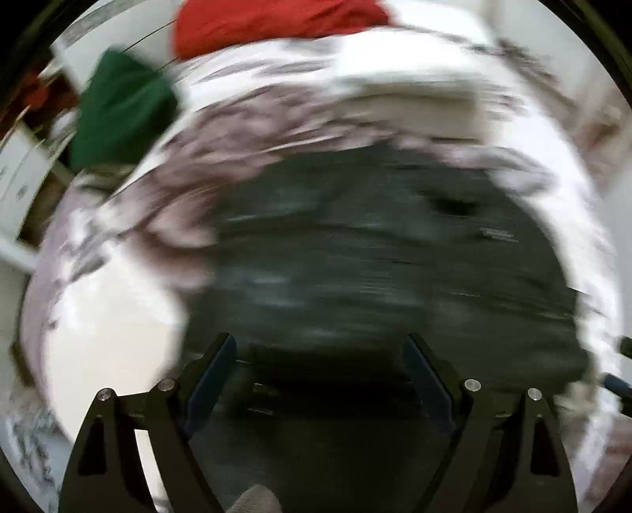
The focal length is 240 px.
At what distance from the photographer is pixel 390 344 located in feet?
0.580

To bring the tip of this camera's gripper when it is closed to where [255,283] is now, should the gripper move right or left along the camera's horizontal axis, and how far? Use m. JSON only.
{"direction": "left", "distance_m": 0.051}

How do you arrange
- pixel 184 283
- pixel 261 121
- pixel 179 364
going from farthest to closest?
pixel 261 121 > pixel 184 283 > pixel 179 364

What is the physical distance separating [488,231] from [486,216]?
0.067ft

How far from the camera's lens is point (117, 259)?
243mm

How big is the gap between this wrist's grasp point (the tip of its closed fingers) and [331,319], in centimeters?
6.0

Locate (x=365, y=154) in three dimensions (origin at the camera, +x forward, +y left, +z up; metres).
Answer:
(0.270, -0.061, 0.141)

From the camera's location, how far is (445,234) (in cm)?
22.0

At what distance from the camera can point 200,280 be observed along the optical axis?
22.1 cm

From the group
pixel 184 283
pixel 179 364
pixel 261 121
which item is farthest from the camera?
pixel 261 121

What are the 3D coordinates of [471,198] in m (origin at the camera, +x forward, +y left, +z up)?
(0.231, -0.180, 0.082)

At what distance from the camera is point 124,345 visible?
199 mm

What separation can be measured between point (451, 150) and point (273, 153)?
0.251m

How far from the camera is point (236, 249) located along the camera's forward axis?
0.684 feet

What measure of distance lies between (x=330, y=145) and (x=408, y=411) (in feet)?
1.001

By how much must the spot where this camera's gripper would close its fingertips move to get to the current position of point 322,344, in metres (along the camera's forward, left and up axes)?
(0.050, -0.005, -0.024)

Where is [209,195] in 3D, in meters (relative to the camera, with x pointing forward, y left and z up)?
(0.264, 0.130, 0.090)

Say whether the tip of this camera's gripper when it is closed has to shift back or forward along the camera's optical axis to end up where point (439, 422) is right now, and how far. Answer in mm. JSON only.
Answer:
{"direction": "back", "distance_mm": 66}

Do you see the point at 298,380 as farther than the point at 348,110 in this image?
No

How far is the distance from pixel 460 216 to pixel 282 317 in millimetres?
213

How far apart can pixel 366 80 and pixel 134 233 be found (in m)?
0.361

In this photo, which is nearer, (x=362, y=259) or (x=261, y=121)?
(x=362, y=259)

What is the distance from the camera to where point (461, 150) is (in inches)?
10.83

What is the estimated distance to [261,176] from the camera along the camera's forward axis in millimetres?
264

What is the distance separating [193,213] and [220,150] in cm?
11.3

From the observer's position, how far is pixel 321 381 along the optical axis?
16.7 cm

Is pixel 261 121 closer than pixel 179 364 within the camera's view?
No
